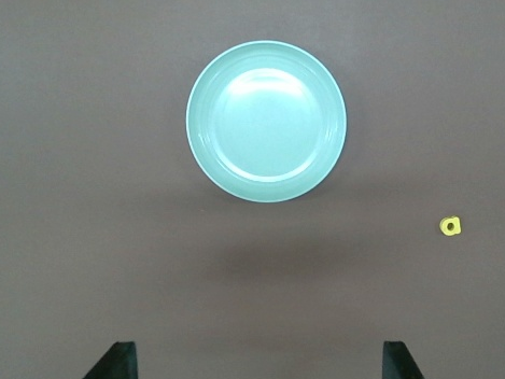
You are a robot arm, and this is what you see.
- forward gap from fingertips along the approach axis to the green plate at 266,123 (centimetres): 38
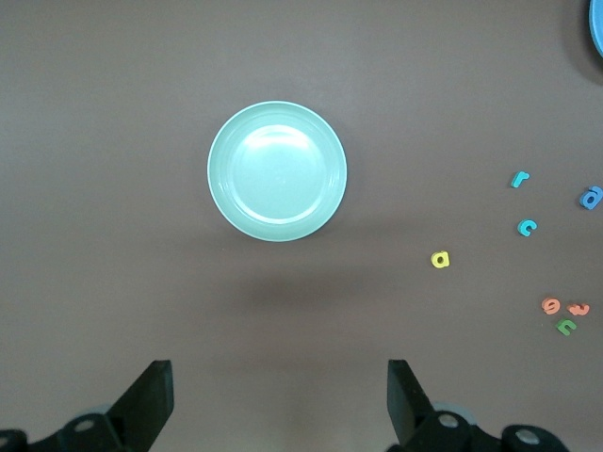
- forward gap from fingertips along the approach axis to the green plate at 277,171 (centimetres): 38
